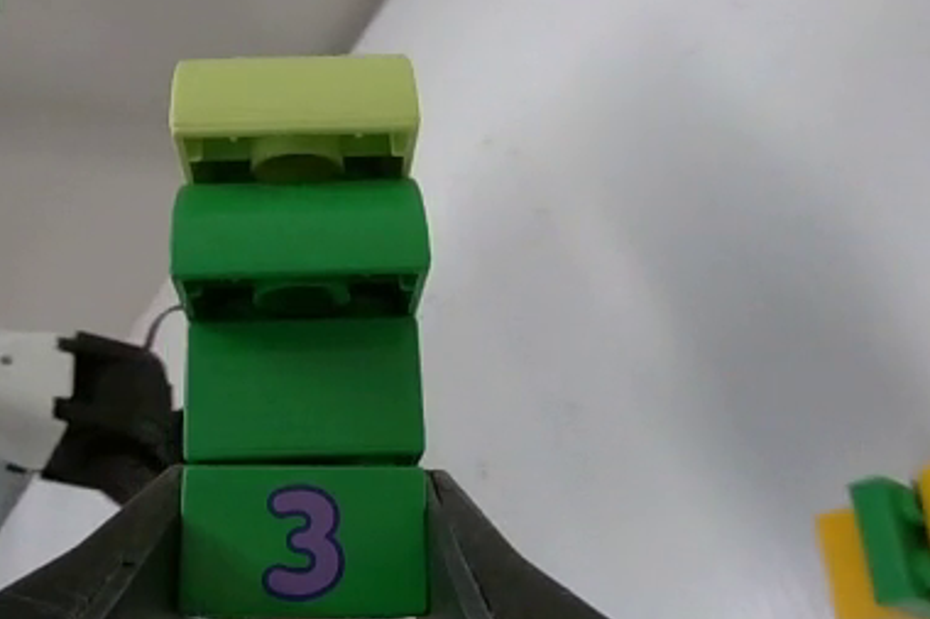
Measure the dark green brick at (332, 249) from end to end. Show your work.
Actual size ~ 3.2 cm
Opposite edges: (172, 252), (429, 248)
Size in pixels = sqrt((429 - 172)**2 + (252 - 248)**2) = 257 px
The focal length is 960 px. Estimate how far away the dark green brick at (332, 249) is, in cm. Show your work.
Depth = focal length * actual size / size in pixels = 960 * 3.2 / 257 = 12.0 cm
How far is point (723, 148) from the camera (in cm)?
39.7
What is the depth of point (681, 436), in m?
0.37
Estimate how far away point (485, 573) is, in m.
0.10
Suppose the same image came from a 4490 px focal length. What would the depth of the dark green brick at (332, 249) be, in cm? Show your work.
Depth = focal length * actual size / size in pixels = 4490 * 3.2 / 257 = 55.9 cm
